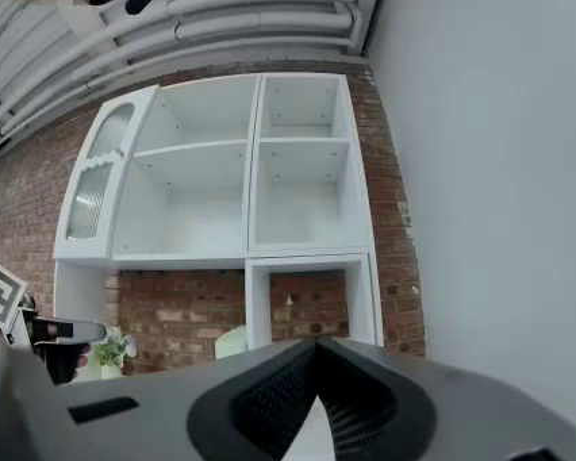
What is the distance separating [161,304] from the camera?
2.466ft

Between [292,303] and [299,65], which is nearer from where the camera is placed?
[292,303]

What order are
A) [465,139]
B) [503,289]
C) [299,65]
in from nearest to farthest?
[503,289] → [465,139] → [299,65]

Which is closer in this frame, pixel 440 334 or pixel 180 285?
pixel 440 334

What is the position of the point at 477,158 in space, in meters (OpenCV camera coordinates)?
(0.555, -0.225, 0.437)

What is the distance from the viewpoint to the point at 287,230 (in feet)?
2.445

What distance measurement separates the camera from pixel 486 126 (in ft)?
1.281

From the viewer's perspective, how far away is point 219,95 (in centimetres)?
72.0

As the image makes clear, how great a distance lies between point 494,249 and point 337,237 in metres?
0.510

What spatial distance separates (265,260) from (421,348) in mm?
735

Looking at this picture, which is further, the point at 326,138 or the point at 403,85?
the point at 403,85

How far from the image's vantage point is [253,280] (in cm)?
47.1

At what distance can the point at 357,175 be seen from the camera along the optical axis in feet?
1.712

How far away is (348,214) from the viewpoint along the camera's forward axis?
0.612m

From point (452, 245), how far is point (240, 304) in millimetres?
796

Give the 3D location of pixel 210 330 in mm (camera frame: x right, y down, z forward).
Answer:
(-305, 376, 718)

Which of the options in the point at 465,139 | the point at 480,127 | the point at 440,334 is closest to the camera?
the point at 480,127

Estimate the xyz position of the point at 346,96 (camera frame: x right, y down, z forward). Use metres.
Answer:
(0.189, -0.464, 0.615)

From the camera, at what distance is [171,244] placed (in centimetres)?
74.9

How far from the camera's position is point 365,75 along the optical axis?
1.100 meters

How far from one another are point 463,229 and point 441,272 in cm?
18.6

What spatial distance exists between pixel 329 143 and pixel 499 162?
1.607ft

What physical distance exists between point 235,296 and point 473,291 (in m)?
0.820
